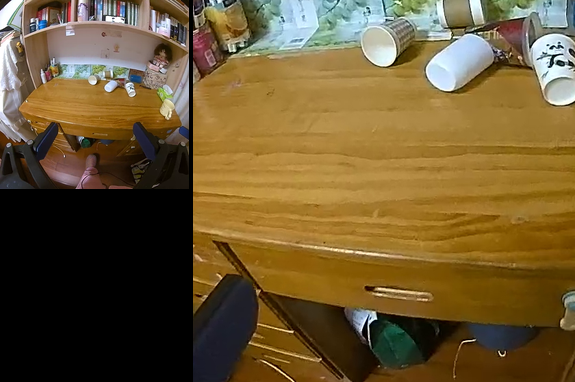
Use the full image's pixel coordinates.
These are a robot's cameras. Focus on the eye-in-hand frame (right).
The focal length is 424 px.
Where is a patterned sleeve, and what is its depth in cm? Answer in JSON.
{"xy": [386, 41], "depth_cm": 66.1}
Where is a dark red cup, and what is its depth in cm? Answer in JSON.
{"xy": [515, 34], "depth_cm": 58.2}
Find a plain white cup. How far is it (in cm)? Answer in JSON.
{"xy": [460, 61], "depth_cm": 58.0}
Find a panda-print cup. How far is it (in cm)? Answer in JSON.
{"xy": [557, 70], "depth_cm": 52.3}
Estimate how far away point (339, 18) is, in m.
0.84
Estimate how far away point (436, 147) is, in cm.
52.0
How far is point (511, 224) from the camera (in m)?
0.42
